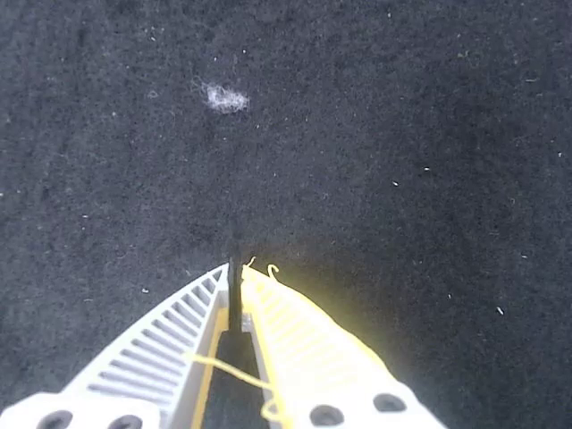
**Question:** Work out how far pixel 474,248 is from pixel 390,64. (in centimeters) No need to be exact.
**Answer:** 7 centimeters.

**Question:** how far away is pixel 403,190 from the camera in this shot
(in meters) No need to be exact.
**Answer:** 0.14 meters.

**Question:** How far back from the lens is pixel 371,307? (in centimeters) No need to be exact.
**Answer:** 14 centimeters.

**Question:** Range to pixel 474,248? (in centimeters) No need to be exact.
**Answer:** 14 centimeters.

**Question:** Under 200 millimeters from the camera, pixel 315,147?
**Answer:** Yes.

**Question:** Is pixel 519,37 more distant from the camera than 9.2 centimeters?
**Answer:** Yes.

